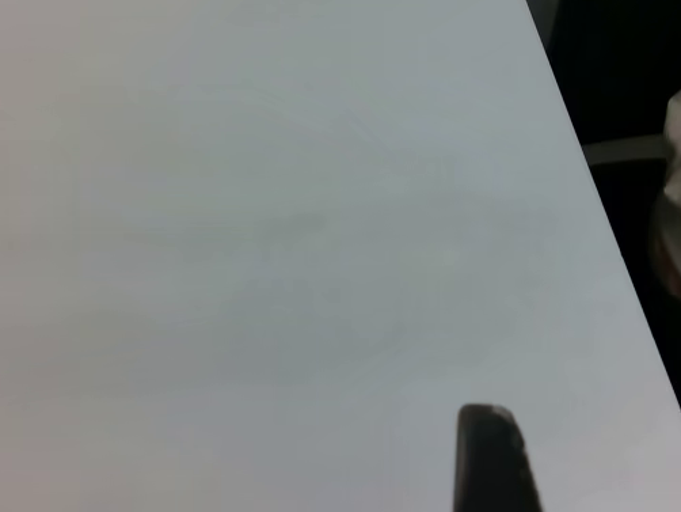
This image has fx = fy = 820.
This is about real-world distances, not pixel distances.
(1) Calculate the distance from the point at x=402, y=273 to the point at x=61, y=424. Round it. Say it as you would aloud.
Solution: Twenty-one centimetres
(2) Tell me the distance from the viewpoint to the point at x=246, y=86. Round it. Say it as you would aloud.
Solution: Fifty-eight centimetres
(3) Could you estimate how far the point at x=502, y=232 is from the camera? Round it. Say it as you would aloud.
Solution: Fifty-three centimetres
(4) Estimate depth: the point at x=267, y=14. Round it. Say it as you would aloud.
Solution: Sixty-two centimetres
